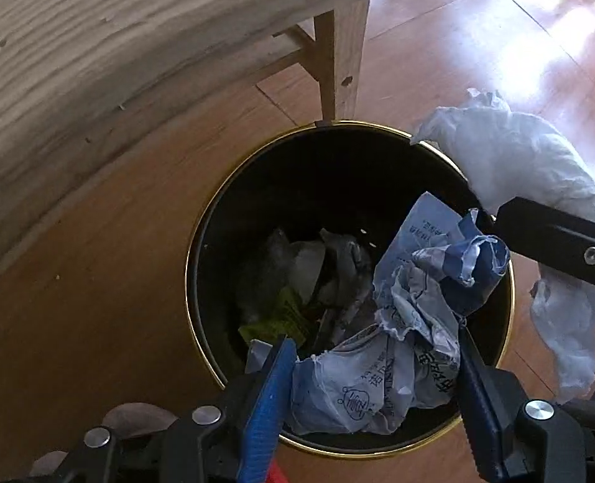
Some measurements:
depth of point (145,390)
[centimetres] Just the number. 45.0
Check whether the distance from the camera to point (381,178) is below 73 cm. Yes
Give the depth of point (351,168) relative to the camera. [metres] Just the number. 0.336
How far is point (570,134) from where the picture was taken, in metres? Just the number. 0.713
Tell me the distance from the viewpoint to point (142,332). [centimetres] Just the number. 47.0
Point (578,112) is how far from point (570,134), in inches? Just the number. 4.3
